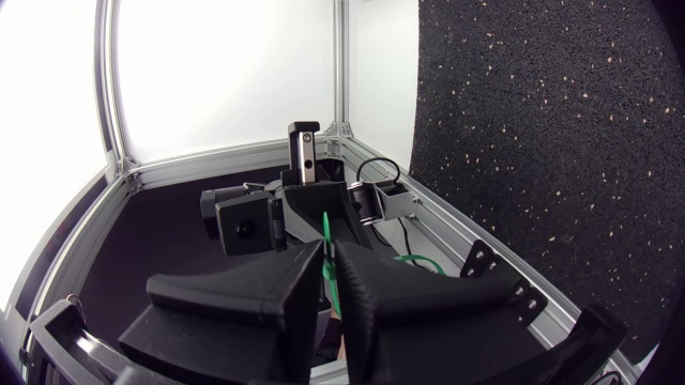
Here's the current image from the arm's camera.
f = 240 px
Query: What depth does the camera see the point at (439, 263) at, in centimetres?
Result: 46.4
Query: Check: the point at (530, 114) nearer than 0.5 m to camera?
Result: yes
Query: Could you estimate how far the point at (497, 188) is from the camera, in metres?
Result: 0.297
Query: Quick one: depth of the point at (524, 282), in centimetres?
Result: 22.7
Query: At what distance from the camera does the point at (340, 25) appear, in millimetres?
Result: 646
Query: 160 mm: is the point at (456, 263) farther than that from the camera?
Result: yes
